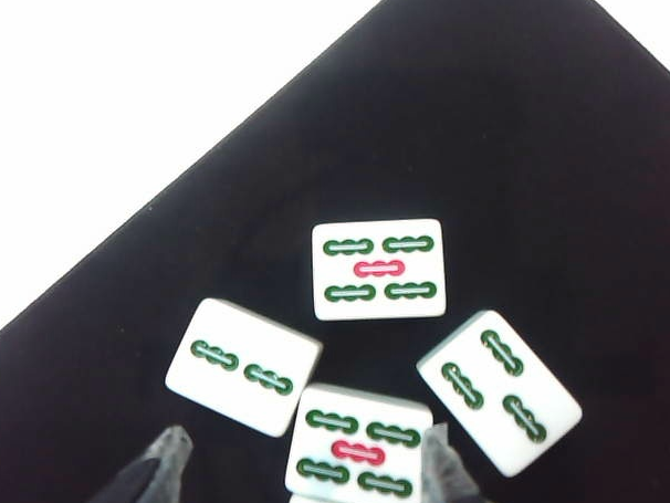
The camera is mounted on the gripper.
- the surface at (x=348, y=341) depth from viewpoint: 0.19 m
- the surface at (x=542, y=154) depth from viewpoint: 0.19 m
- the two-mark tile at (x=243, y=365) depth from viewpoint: 0.17 m
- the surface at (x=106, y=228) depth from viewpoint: 0.20 m
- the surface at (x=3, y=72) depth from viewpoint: 0.22 m
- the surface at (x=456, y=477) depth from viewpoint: 0.08 m
